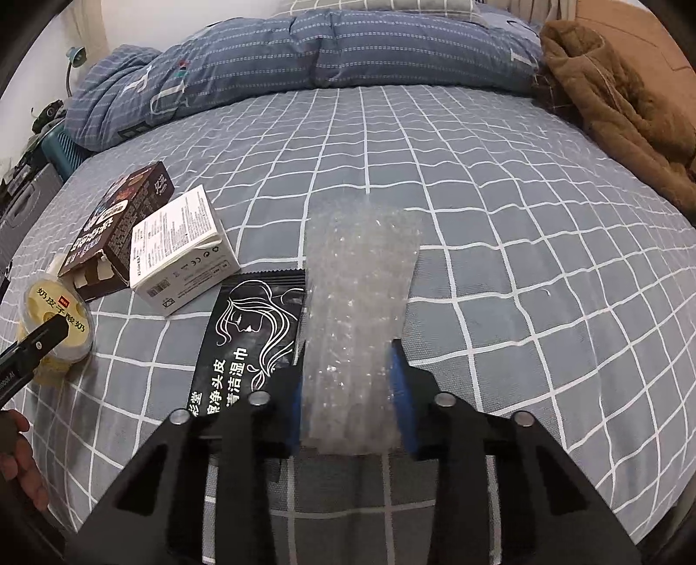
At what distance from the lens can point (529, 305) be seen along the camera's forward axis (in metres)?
0.15

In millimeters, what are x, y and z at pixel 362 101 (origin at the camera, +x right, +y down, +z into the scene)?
(14, -342, 423)

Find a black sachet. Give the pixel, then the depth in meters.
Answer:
[247,330], 0.137 meters

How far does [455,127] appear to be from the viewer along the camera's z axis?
0.32 m

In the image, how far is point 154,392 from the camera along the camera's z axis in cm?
11.9

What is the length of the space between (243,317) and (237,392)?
1.73 inches

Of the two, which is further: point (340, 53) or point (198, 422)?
point (340, 53)

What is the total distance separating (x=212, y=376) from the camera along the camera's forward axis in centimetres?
12.3

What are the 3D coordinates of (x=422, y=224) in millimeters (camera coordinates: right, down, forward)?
(49, -42, 187)

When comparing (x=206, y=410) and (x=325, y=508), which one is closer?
(x=325, y=508)

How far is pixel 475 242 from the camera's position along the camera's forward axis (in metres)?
0.18

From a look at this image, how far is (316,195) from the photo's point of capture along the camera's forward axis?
0.700ft

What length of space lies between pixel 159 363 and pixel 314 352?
107 millimetres

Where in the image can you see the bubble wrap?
(360, 278)

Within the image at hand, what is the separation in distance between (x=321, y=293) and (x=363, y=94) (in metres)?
0.52

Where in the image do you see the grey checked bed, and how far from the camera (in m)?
(478, 183), 0.218 m

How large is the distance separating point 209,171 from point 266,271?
0.696 feet

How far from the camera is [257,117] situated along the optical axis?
412mm

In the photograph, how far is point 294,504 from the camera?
3.39 inches

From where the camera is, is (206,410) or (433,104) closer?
(206,410)
